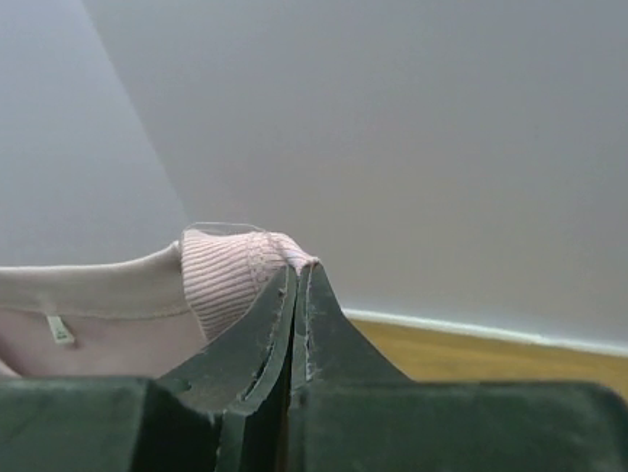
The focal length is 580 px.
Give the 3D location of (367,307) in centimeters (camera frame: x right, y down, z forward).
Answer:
(9.4, 12.4, 101.5)

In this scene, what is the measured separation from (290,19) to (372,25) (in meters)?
0.117

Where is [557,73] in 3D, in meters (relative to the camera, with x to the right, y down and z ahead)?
(0.273, -0.182, 0.626)

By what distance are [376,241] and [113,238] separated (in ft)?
1.407

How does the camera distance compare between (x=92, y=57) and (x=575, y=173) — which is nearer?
(x=575, y=173)

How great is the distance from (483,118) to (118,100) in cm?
58.2

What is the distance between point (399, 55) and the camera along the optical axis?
0.707 meters

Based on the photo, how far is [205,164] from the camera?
1.008 metres

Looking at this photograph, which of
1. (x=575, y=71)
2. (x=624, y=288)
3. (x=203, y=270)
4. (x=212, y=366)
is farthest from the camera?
(x=624, y=288)

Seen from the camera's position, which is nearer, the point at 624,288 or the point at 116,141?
the point at 624,288

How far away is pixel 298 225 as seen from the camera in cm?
98.5

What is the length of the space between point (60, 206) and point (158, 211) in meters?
0.187

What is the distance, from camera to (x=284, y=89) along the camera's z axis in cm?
82.4

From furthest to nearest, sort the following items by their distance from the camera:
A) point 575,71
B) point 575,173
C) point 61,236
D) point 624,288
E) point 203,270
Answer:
point 61,236 > point 624,288 > point 575,173 > point 575,71 > point 203,270

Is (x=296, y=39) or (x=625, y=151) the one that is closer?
(x=625, y=151)

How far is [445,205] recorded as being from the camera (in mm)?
808

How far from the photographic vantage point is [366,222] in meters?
0.903

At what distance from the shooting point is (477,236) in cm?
81.0

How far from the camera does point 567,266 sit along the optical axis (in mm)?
763

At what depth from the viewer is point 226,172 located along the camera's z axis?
99.2 cm

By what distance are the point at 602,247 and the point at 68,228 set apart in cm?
75.8

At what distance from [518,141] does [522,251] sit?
16.8 centimetres

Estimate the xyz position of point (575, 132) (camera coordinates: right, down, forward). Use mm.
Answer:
(305, -120, 657)
